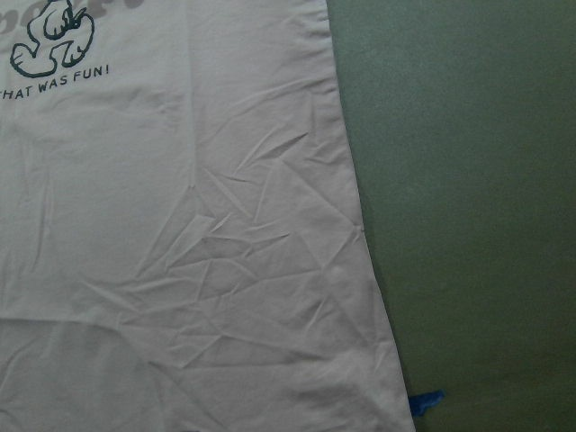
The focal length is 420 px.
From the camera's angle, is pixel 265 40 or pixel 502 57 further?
pixel 265 40

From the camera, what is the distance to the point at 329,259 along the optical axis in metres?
0.265

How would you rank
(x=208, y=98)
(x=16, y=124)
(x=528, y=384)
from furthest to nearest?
(x=16, y=124), (x=208, y=98), (x=528, y=384)

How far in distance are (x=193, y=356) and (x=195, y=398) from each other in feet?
0.080

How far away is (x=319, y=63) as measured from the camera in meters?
0.313

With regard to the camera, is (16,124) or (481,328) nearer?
(481,328)

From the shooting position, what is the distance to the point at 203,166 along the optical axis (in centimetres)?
30.6

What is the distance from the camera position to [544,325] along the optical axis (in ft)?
0.757

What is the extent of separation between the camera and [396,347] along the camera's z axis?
24.2 cm

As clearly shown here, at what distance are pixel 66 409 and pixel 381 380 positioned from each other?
0.204 metres

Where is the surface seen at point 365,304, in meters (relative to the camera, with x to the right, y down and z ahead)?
(0.046, 0.054, 0.252)

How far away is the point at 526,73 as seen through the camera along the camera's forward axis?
27.8 cm

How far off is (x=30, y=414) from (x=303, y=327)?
19.3 cm

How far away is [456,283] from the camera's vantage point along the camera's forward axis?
9.71 inches

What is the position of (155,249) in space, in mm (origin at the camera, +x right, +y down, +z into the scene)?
(-94, 25, 294)

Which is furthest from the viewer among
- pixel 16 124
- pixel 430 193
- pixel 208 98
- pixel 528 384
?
pixel 16 124

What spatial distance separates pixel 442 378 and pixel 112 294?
219 millimetres

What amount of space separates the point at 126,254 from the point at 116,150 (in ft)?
0.281

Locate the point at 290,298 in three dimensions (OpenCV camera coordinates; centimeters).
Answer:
(0.1, 5.3, 26.4)

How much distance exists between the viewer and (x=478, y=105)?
27.8 centimetres

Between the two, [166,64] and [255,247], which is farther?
[166,64]

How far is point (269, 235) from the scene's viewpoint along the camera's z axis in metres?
0.279

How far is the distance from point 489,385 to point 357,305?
8.2cm
